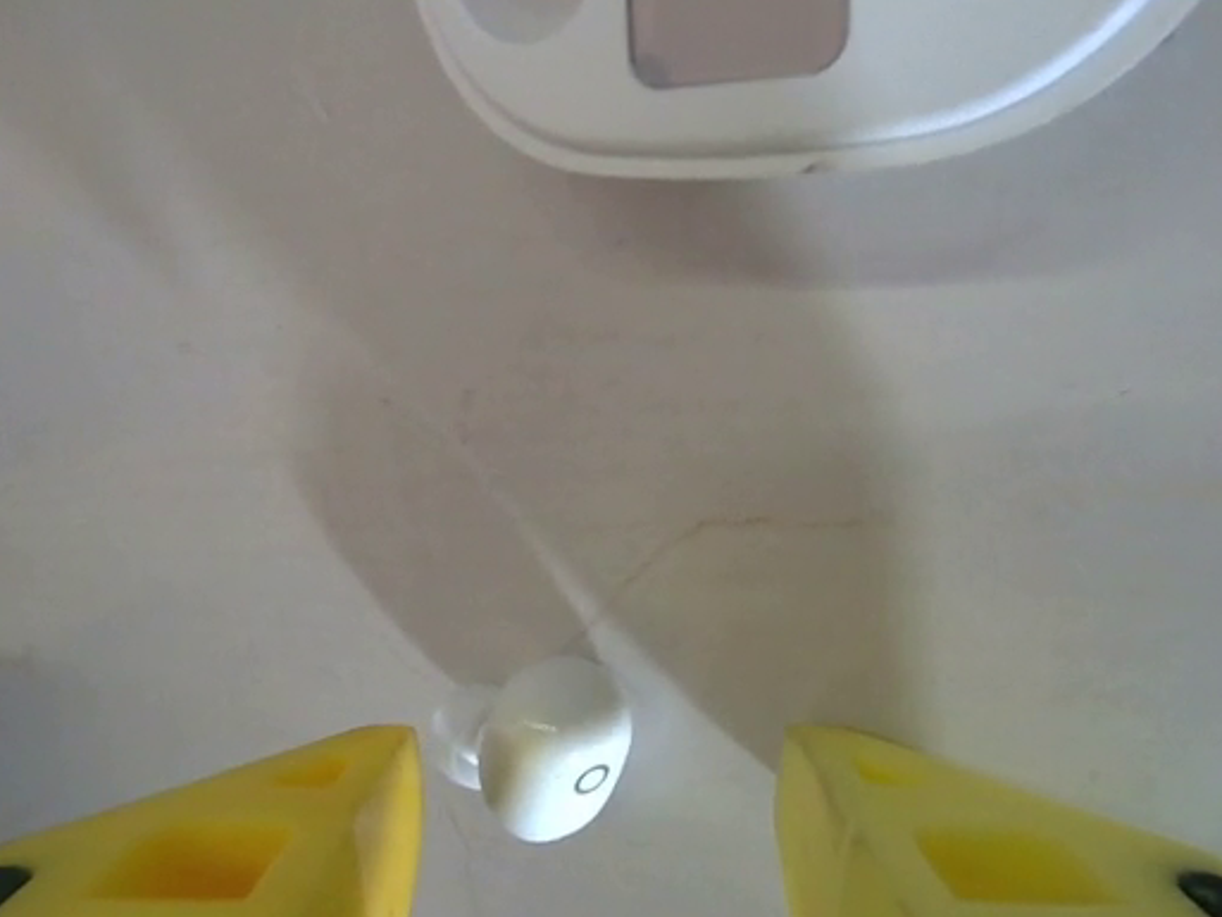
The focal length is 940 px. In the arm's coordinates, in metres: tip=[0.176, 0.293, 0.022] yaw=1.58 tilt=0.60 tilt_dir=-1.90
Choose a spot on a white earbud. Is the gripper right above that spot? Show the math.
White earbud: pixel (541, 744)
Spot straight below the gripper: (643, 735)
Gap right in the picture ≈ -0.007 m
Gap up in the picture ≈ 0.000 m
Picture right, in the arm's axes = (cos(yaw), sin(yaw)) = (cos(1.58), sin(1.58)) = (-0.009, 1.000)
Picture up, in the arm's axes = (-sin(yaw), cos(yaw)) = (-1.000, -0.009)
Move = gap right * picture right + gap up * picture up = -0.007 * (-0.009, 1.000) + 0.000 * (-1.000, -0.009) = (0.000, -0.007) m
Goal = tip + move = (0.176, 0.293) + (0.000, -0.007) = (0.176, 0.286) m
Distance to move = sqrt(0.000^2 + (-0.007)^2) = 0.007 m
Lined up (within 0.02 m)? 0.007 < 0.02, so yes
